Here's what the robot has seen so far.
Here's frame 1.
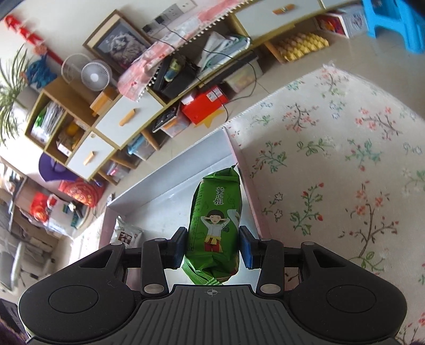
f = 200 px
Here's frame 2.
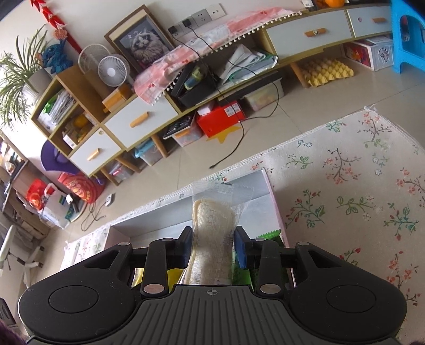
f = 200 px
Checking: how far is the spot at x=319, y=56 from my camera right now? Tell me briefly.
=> Approximately 902 millimeters.
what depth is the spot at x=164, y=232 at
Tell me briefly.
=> Estimated at 280 millimeters.
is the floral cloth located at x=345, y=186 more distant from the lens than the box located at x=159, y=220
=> no
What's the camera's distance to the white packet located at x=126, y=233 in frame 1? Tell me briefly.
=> About 269 millimeters.
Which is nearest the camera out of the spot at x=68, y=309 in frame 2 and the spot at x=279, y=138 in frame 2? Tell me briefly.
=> That's the spot at x=68, y=309 in frame 2.
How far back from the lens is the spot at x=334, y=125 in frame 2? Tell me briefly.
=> Depth: 246 millimeters.
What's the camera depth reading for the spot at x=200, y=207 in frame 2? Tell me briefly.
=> Its depth is about 135 millimeters.
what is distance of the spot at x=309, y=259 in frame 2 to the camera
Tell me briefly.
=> Maybe 71 millimeters.
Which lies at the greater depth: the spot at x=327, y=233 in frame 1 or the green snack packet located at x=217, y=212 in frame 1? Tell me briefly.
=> I'd go with the spot at x=327, y=233 in frame 1.
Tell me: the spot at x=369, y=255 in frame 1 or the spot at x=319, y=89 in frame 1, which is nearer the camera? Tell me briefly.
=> The spot at x=369, y=255 in frame 1 is closer to the camera.
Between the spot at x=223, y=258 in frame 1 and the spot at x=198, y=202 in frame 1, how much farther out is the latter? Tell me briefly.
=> Around 20 millimeters, I think.
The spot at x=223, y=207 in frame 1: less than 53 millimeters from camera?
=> no
